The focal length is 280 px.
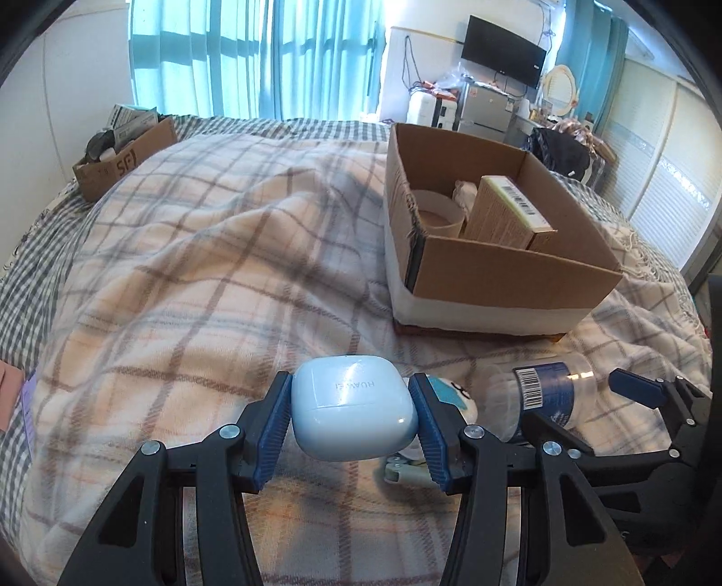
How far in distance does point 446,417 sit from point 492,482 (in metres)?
0.032

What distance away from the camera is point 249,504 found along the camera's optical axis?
0.296 ft

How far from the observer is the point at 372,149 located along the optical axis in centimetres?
41.7

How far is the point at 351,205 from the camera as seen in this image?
0.301 metres

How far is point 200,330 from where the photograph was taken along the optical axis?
144 millimetres

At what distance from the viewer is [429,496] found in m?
0.132

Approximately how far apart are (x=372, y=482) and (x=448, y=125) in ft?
6.826

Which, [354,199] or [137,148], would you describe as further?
[137,148]

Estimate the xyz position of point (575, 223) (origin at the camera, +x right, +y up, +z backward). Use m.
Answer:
(0.223, 0.085, -0.199)

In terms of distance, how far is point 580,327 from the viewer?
9.14 inches

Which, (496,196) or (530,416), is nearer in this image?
(530,416)

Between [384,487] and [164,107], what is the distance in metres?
1.293

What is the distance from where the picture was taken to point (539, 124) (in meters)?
1.448

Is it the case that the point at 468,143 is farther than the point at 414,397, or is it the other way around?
the point at 468,143

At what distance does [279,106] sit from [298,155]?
207.9 cm

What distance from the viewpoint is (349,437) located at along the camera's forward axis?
0.286ft

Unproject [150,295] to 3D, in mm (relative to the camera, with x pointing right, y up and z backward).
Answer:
(-137, 9, -154)

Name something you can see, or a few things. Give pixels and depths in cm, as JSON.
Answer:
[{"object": "pale blue earbud case", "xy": [352, 413], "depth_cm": 9.1}, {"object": "cardboard box", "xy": [510, 275], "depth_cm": 15.5}]
